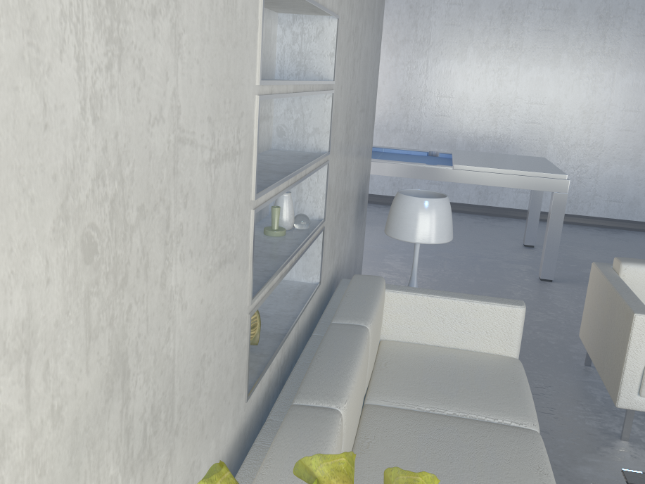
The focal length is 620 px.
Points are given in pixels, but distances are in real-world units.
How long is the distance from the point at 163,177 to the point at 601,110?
6807 mm

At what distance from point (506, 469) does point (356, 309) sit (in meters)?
0.73

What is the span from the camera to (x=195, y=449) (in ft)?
3.97

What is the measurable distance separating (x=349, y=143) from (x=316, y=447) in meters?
1.63

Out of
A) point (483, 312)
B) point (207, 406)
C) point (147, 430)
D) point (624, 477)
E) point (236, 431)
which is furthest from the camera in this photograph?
point (483, 312)

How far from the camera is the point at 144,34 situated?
82cm

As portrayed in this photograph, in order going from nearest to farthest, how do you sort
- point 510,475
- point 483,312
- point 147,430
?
1. point 147,430
2. point 510,475
3. point 483,312

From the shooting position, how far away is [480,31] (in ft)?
22.2

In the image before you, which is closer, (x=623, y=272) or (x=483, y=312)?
(x=483, y=312)

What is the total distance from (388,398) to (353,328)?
1.08 feet

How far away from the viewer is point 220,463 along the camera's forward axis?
727 mm

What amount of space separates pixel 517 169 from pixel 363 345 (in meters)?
3.26

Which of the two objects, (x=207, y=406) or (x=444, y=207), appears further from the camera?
(x=444, y=207)

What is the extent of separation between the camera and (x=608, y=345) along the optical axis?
2906 mm

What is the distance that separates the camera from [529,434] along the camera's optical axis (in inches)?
81.2

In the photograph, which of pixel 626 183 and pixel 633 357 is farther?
pixel 626 183

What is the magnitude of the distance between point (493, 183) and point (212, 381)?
3.94m

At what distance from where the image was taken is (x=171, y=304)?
1.01 metres

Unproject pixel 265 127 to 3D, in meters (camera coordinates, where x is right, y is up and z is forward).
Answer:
(-0.20, 0.40, 2.19)

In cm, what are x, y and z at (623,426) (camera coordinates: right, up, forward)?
(132, -81, 274)

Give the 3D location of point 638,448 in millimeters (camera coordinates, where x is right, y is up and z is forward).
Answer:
(1365, -892, 2698)

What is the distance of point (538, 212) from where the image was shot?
585cm

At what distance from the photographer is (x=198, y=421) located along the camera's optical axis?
1.20 m
